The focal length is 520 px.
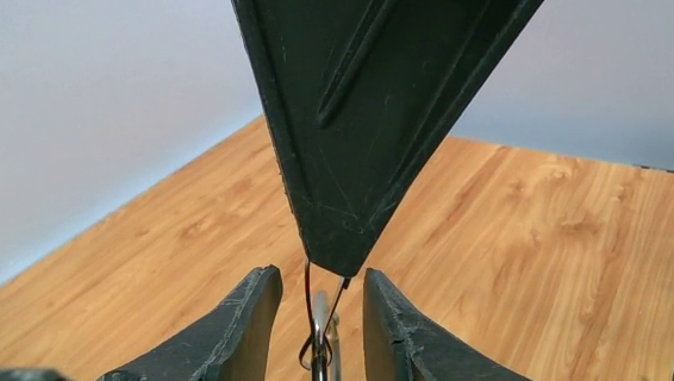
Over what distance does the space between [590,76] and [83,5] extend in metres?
0.696

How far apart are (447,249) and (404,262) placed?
53 mm

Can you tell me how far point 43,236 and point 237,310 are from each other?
27.73 inches

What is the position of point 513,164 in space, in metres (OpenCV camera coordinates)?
(0.245, -0.035, 0.728)

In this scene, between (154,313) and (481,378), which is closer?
(481,378)

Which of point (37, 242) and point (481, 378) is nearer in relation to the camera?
point (481, 378)

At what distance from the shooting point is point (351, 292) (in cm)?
55.1

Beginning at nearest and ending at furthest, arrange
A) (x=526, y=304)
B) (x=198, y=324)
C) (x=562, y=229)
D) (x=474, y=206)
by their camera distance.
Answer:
(x=198, y=324), (x=526, y=304), (x=562, y=229), (x=474, y=206)

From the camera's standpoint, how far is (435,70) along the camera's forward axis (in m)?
0.107

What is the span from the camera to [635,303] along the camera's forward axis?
0.492 metres

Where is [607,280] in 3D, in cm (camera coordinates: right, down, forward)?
(27.3, 9.1, 52.2)

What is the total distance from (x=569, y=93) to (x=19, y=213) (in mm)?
779

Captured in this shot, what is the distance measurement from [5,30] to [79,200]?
0.240 m

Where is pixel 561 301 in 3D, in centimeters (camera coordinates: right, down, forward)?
(22.0, 11.0, 50.5)

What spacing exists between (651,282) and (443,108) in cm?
50.9

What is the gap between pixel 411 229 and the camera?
0.631 m

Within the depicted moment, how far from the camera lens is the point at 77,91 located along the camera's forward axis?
2.303ft

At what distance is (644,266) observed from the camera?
53.2 centimetres

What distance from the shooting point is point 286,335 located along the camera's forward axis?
0.510 meters

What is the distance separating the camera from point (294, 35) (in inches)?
4.07

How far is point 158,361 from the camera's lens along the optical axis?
3.13 inches

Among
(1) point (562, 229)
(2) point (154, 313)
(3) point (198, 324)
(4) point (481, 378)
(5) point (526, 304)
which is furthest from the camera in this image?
(1) point (562, 229)

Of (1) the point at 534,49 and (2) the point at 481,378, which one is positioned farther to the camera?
(1) the point at 534,49
